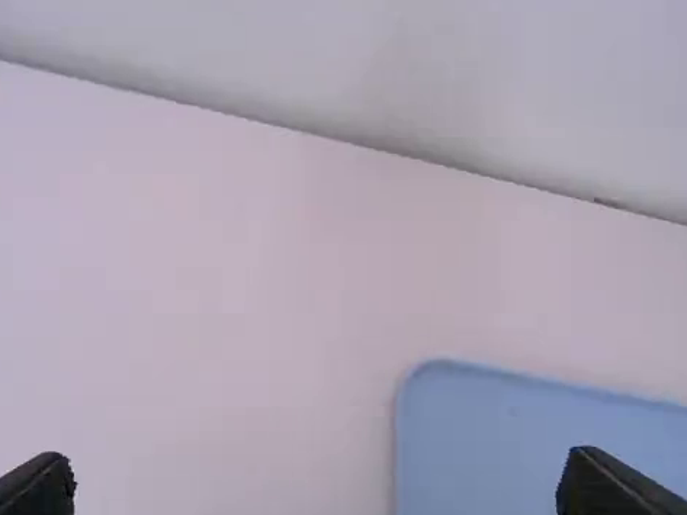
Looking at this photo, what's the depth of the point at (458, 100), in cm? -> The point at (458, 100) sits about 46.2 cm away.
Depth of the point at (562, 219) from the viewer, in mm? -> It's about 502 mm away.
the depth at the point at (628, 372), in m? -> Somewhere near 0.429 m.
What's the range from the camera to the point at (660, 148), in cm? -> Depth: 49.0 cm.
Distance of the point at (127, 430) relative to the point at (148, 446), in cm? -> Looks like 1.5 cm.
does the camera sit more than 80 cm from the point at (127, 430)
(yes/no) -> No.
